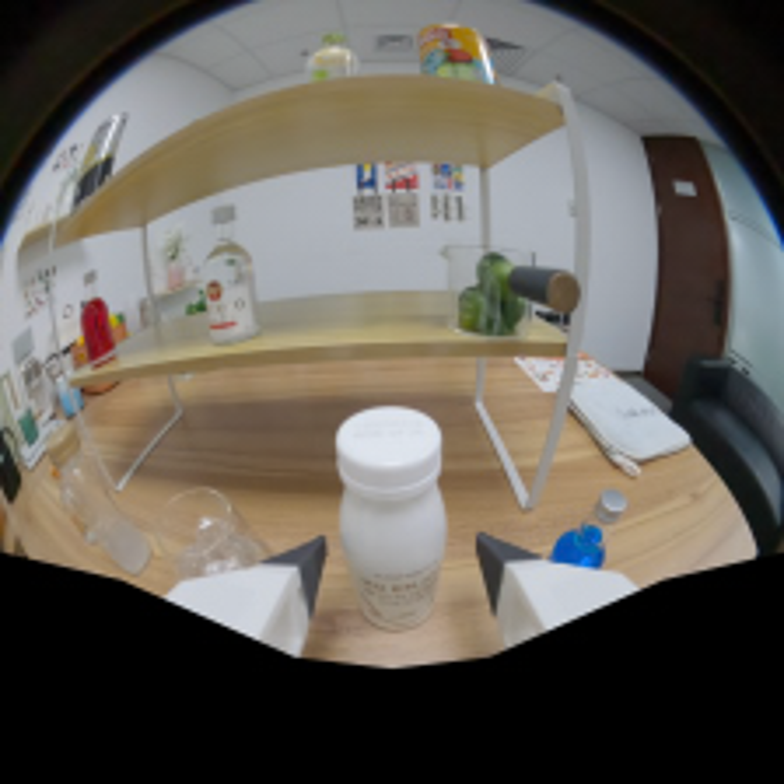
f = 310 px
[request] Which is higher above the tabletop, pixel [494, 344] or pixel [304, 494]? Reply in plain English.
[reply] Of pixel [494, 344] and pixel [304, 494], pixel [494, 344] is higher.
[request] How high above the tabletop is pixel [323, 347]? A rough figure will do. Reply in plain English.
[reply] Pixel [323, 347] is 16 centimeters above the tabletop.
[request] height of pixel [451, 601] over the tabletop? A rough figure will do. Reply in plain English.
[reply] Relative to the tabletop, the height of pixel [451, 601] is 0 centimeters.
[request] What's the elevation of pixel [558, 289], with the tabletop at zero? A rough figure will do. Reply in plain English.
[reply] Measured up from the tabletop, pixel [558, 289] is at 20 centimeters.
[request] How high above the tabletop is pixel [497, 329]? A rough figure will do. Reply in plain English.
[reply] Relative to the tabletop, the height of pixel [497, 329] is 17 centimeters.
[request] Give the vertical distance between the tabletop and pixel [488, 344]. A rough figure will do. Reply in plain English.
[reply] Measured up from the tabletop, pixel [488, 344] is at 16 centimeters.
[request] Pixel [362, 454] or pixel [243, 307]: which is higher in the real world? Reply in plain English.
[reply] Of pixel [362, 454] and pixel [243, 307], pixel [243, 307] is higher.
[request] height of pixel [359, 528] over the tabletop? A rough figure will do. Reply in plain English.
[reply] Relative to the tabletop, the height of pixel [359, 528] is 12 centimeters.
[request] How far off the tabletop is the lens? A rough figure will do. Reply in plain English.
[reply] The camera is 21 centimeters above the tabletop.
